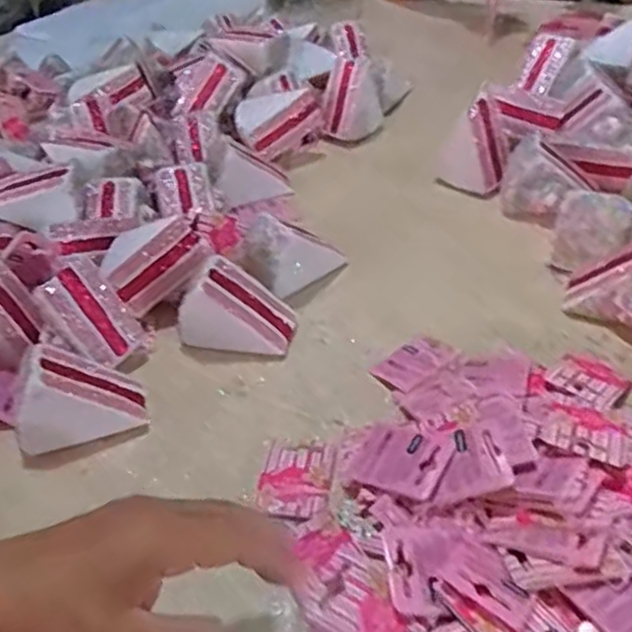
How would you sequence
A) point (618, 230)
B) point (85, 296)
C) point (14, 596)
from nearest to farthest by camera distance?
point (14, 596)
point (85, 296)
point (618, 230)

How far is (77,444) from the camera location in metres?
0.504

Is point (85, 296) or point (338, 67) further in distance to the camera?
point (338, 67)

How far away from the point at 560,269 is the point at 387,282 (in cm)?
14.7

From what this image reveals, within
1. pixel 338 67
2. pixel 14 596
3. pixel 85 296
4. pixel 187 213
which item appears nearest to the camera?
pixel 14 596

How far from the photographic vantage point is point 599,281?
56.2cm

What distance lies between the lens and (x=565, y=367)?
0.511 meters

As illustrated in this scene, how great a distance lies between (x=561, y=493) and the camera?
0.409m

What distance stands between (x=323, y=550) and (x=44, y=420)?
21.4cm

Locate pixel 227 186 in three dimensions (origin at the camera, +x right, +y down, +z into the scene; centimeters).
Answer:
(-8.9, -13.1, 69.2)

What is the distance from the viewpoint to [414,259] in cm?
64.6

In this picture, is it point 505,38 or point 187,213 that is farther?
point 505,38

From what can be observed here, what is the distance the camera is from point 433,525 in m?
0.424

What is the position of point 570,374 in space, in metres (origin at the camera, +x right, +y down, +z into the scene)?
(0.177, 0.040, 0.506)

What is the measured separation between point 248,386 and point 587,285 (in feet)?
0.921

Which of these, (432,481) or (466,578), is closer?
(466,578)

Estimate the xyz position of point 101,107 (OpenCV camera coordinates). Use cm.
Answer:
(-25.1, -24.4, 78.8)

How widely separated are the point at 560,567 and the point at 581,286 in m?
0.258

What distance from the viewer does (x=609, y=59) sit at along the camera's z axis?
0.876 meters

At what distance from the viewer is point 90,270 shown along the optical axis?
1.845ft

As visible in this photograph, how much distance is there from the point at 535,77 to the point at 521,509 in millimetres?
620

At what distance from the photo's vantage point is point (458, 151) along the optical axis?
0.750m

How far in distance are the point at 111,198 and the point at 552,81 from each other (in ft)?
1.835
